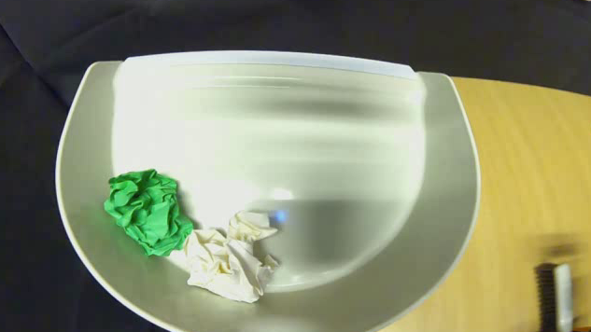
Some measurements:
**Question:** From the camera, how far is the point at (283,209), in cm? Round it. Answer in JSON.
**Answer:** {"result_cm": 14}

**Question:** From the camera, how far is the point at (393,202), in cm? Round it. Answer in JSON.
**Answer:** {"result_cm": 15}

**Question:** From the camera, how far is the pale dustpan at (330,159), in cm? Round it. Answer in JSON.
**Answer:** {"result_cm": 15}

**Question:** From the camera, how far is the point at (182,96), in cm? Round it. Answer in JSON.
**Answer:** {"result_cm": 14}

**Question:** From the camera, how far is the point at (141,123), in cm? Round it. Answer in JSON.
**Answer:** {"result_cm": 14}

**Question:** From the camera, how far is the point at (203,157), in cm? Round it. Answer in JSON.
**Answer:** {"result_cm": 14}

